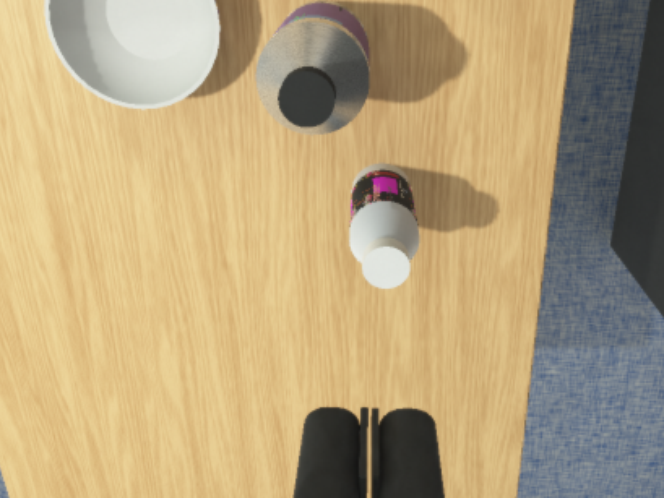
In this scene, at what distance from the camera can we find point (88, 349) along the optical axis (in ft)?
2.00

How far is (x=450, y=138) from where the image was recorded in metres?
0.50

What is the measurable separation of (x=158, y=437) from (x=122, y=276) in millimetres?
179

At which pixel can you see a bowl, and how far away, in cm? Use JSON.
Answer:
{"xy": [132, 18], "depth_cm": 46.9}

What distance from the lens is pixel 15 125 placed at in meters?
0.51

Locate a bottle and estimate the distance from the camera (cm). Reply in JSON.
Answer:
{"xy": [315, 68], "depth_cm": 34.4}

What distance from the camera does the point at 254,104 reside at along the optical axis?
1.632ft

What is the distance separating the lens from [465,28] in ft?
1.52

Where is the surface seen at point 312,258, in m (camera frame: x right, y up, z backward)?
(-0.016, -0.008, -0.556)

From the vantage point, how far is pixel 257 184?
527 mm

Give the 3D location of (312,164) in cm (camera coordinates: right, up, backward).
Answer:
(-1.5, 6.7, -51.8)

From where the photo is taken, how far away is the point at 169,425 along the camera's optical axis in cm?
64.7

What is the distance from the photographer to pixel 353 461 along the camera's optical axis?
14.2 cm
